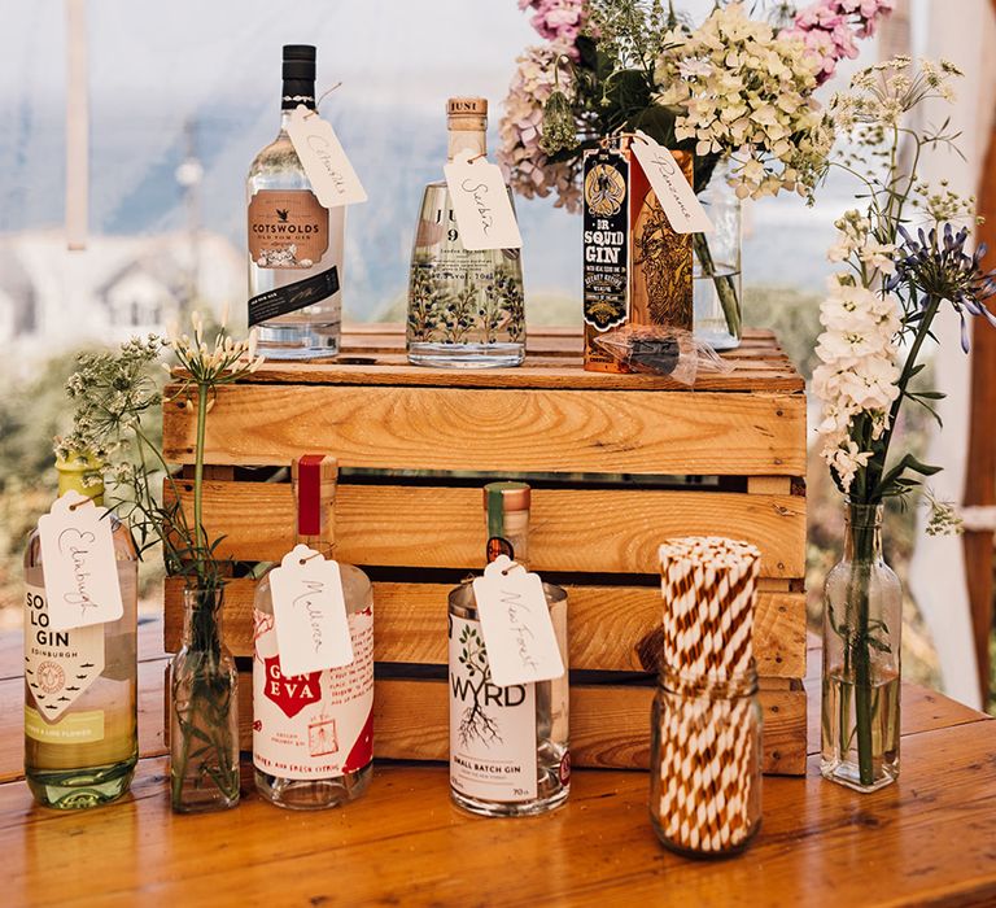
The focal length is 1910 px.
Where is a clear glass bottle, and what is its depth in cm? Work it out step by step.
Pixel: (71, 677)
Opposite edges: (77, 807), (82, 457)
Size in the image = √((82 − 77)² + (807 − 457)²) = 350 px
Physical size ≈ 25.6 cm
Distance = focal length × physical size / size in the image = 1910 × 25.6 / 350 = 139.7 cm
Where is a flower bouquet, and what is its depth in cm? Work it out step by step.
Pixel: (881, 384)
Opposite edges: (855, 784), (907, 57)
Size in the image = √((907 − 855)² + (784 − 57)²) = 729 px
Physical size ≈ 54.7 cm
Distance = focal length × physical size / size in the image = 1910 × 54.7 / 729 = 143.3 cm
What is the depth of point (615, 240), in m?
1.460
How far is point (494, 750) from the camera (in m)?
1.381
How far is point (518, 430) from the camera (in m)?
1.447
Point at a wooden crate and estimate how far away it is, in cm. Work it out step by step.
Pixel: (579, 513)
Opposite edges: (169, 455), (802, 549)
Size in the image = √((802 − 169)² + (549 − 455)²) = 640 px
Physical size ≈ 48.9 cm
Distance = focal length × physical size / size in the image = 1910 × 48.9 / 640 = 145.9 cm
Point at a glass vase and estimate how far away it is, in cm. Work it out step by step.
Pixel: (861, 659)
Opposite edges: (859, 789), (864, 506)
Size in the image = √((864 − 859)² + (789 − 506)²) = 283 px
Physical size ≈ 21.4 cm
Distance = focal length × physical size / size in the image = 1910 × 21.4 / 283 = 144.4 cm
